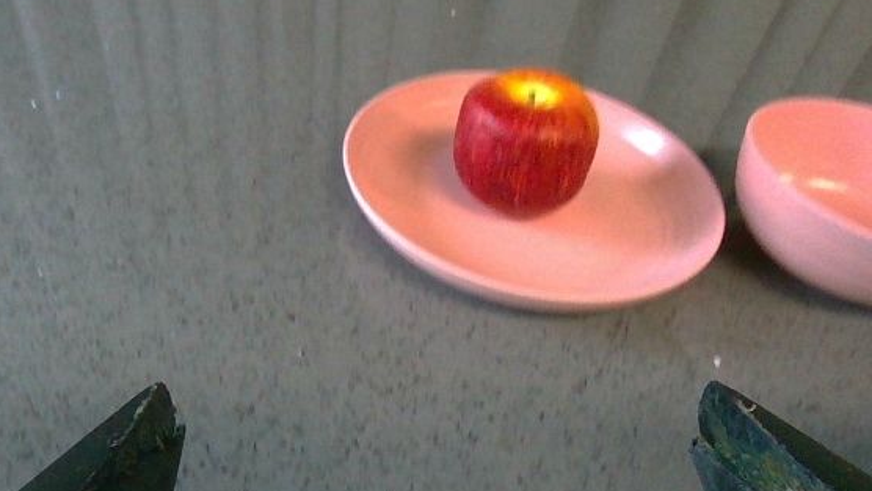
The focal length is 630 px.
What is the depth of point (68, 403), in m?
0.232
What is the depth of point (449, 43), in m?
0.496
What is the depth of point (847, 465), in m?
0.078
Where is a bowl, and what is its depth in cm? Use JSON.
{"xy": [803, 165], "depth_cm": 35.2}
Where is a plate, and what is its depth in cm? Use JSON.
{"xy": [640, 231], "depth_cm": 32.0}
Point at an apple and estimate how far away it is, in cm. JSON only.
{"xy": [529, 126], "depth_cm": 27.8}
